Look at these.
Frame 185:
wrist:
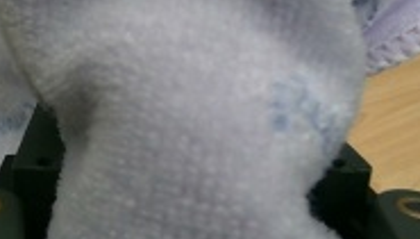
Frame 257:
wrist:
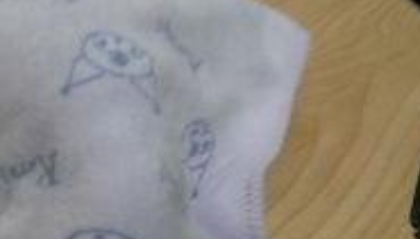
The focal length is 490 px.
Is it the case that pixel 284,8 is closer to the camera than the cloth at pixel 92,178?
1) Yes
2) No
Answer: 2)
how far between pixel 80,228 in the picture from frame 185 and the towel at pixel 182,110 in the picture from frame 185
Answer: 0.8 inches.
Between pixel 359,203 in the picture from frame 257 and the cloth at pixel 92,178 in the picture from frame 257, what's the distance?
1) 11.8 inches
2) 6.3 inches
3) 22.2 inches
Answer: 2)
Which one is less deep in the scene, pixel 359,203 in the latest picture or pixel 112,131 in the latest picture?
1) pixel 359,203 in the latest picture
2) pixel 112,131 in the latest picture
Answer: 2)
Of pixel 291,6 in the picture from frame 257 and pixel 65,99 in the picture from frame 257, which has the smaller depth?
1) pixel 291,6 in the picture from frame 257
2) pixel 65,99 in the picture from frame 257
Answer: 2)
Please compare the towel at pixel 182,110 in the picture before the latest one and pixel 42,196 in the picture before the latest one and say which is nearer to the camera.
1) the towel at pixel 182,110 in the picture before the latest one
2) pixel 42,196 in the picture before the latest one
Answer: 1)
